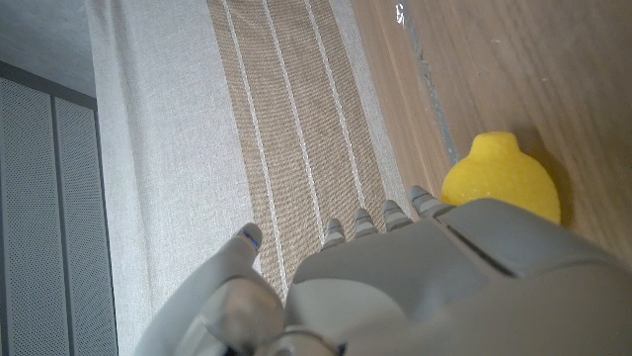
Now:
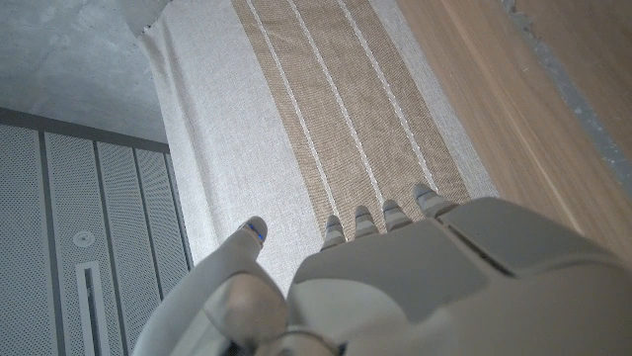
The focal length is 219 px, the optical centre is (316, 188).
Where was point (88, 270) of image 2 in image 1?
out of view
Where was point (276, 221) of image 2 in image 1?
[211, 205]
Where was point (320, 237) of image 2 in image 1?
hidden
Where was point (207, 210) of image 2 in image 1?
[135, 182]
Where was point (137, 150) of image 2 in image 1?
[58, 99]
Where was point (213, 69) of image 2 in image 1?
[164, 31]
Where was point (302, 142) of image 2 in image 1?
[249, 130]
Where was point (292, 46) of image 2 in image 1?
[253, 32]
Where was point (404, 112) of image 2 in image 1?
[347, 122]
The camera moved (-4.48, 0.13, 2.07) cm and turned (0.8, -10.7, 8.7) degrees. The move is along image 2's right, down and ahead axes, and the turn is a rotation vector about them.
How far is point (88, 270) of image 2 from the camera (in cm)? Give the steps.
Match in image 1: out of view, so can't triangulate
Depth by eye ≈ 92.4 cm
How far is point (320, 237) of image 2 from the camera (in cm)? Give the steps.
Match in image 1: hidden, so can't triangulate
Depth by eye ≈ 51.2 cm
